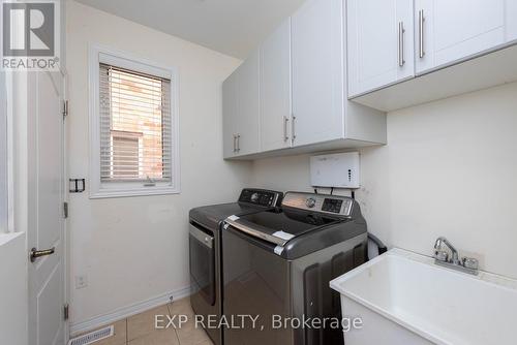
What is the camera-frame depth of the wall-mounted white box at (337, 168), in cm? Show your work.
Edges: (309, 170), (360, 170)
Real span parallel to the image plane ≈ 37.2 cm
Span in the image = 360 − 309 = 51 px
Focal length ≈ 210 px
Depth = focal length × real span ÷ span in the image = 210 × 37.2 ÷ 51 = 153.2 cm
